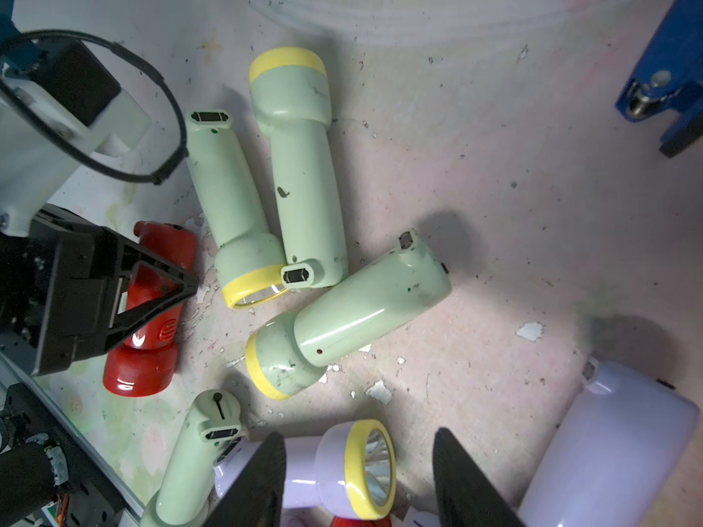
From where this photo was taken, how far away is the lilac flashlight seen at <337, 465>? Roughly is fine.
Depth: 155 mm.
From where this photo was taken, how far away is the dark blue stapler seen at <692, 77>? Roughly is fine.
Depth: 112 mm.
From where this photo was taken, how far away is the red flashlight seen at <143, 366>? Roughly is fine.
Depth: 218 mm.
